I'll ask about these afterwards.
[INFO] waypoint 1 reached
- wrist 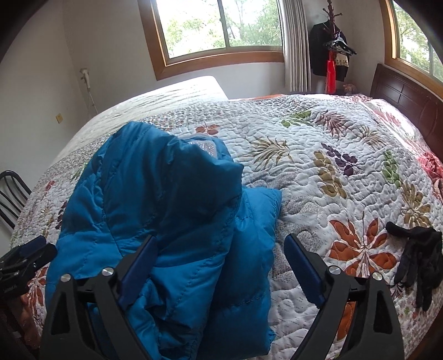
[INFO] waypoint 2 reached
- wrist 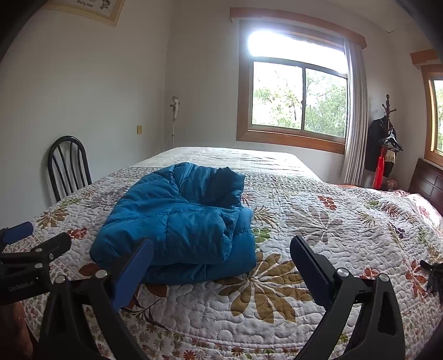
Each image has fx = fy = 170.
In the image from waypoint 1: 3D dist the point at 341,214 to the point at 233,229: 0.17 m
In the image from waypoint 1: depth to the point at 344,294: 0.05 m
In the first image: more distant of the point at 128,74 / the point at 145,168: the point at 128,74
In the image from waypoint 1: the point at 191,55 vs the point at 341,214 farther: the point at 191,55
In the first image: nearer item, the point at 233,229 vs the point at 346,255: the point at 233,229
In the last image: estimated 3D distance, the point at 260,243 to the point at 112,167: 1.49 m
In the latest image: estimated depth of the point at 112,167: 1.30 m
